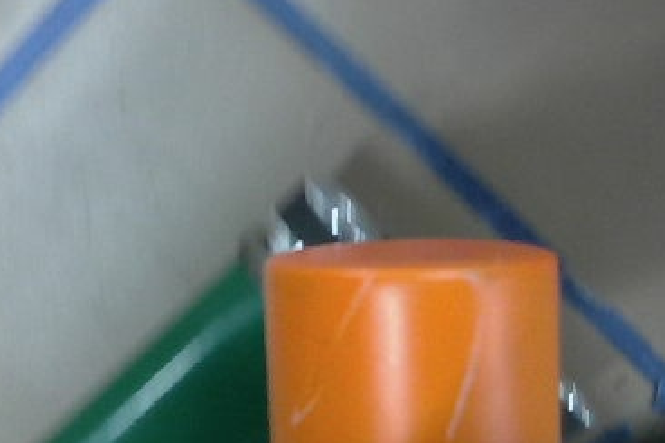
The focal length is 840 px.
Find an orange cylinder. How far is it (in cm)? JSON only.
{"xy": [412, 349], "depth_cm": 11.5}
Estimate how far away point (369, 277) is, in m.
0.115
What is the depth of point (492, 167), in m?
0.276
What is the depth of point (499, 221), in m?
0.282
